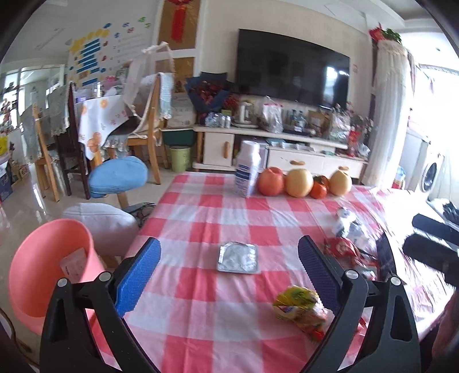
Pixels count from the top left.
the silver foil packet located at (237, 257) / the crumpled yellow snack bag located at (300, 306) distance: 12.5 cm
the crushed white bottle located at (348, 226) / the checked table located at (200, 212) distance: 32.4 cm
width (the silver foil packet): 6.0 cm
